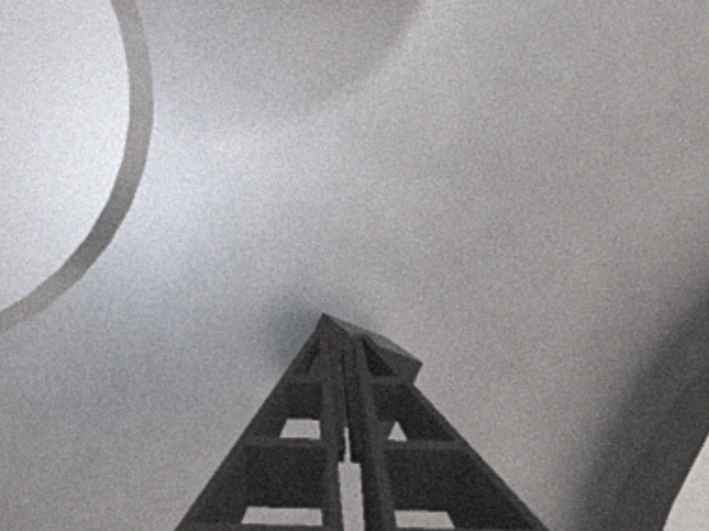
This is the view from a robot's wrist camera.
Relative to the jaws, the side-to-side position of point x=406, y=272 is 2 cm right.
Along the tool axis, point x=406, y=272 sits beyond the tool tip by 3 cm.
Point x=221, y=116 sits 6 cm from the gripper's fingertips.
